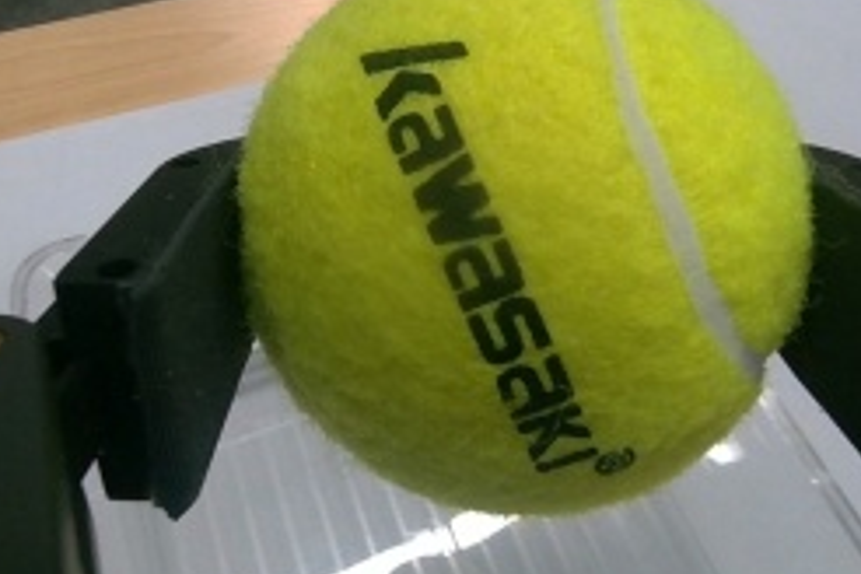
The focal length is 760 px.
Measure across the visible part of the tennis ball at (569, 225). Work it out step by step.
Actual size ≈ 6.6 cm
Endpoints: (246, 225), (810, 225)
Size in pixels = 810 - 246 = 564 px
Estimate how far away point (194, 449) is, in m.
0.085
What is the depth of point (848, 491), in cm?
24.1
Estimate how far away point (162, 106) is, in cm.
32.7
